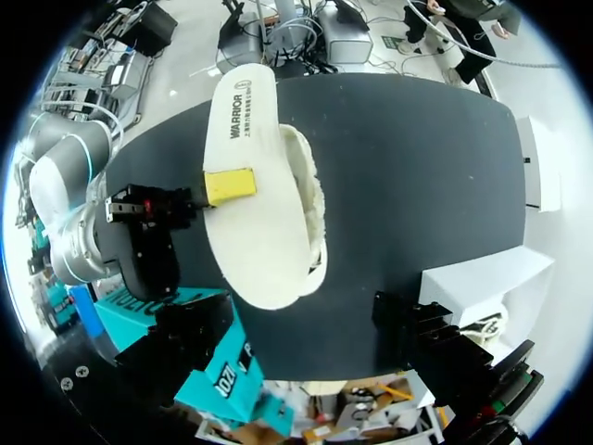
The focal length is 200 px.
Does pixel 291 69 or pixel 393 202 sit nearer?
pixel 393 202

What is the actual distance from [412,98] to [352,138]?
15.5 cm

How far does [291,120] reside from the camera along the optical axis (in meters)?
0.291

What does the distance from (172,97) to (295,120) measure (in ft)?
4.667

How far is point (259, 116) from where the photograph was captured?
0.151m

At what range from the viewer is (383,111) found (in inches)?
10.70

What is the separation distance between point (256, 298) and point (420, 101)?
405 mm

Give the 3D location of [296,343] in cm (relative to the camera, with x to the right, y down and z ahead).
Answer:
(-1.1, 25.0, 37.3)

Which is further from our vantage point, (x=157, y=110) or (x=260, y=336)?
(x=157, y=110)

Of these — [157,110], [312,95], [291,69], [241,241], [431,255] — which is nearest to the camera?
[241,241]

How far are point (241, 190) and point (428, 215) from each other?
312 millimetres

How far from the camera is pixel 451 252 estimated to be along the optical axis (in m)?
0.304

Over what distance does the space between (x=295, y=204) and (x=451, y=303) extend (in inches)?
10.57

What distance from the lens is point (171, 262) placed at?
0.530 feet

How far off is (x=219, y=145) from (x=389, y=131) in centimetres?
26.9

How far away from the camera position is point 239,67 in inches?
5.85

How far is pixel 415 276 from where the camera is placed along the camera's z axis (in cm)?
32.1

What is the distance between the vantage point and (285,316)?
36.1cm

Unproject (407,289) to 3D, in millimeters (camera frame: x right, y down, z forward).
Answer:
(203, 119, 328)

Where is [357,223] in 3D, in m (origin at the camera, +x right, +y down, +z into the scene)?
(0.090, -0.007, 0.313)

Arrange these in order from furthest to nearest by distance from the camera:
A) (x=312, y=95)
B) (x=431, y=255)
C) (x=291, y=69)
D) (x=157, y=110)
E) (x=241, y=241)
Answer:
(x=157, y=110) → (x=291, y=69) → (x=431, y=255) → (x=312, y=95) → (x=241, y=241)

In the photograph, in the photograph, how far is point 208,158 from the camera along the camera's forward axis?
151mm

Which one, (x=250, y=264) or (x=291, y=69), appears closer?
(x=250, y=264)
